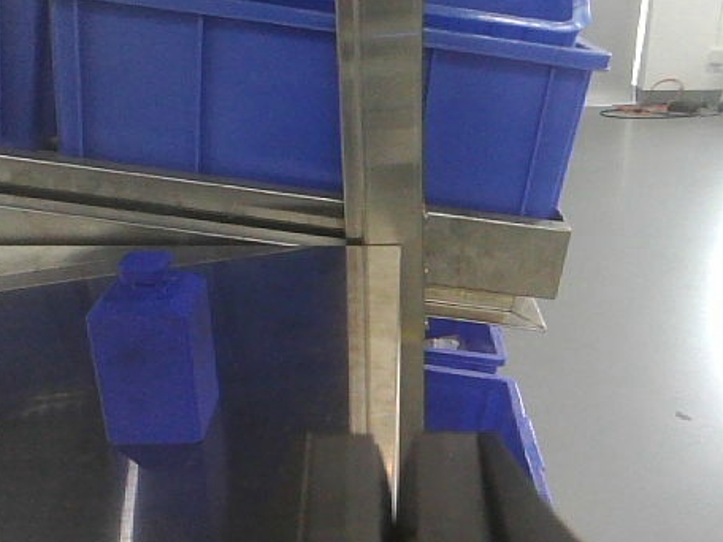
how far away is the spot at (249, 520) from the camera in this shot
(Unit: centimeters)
Around 33.5 centimeters
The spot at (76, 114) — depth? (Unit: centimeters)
Around 68.0 centimeters
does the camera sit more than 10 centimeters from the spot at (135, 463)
Yes
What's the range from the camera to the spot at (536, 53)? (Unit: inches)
Around 24.9 inches
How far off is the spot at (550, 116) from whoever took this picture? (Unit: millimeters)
Around 665 millimeters
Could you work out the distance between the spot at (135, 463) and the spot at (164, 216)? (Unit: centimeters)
Around 34.0 centimeters
